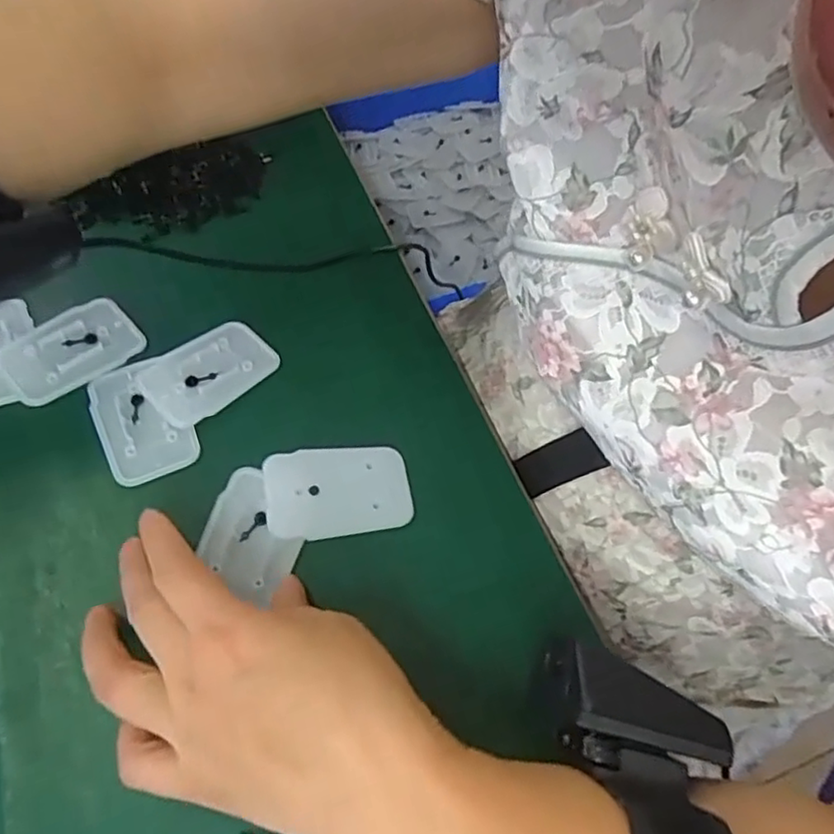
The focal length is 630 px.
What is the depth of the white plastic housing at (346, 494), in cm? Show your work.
Opposite edges: (265, 501), (410, 486)
Actual size: about 7.0 cm
Size in the image = sqrt((410 - 265)^2 + (501 - 486)^2) = 146 px
Depth = focal length * actual size / size in the image = 630 * 7.0 / 146 = 30.2 cm
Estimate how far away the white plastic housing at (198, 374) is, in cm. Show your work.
Opposite edges: (150, 404), (268, 344)
Actual size: about 7.0 cm
Size in the image = sqrt((268 - 150)^2 + (404 - 344)^2) = 132 px
Depth = focal length * actual size / size in the image = 630 * 7.0 / 132 = 33.4 cm
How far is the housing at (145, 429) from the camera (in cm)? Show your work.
Opposite edges: (123, 366), (163, 477)
Actual size: about 6.0 cm
Size in the image = sqrt((163 - 123)^2 + (477 - 366)^2) = 118 px
Depth = focal length * actual size / size in the image = 630 * 6.0 / 118 = 32.0 cm
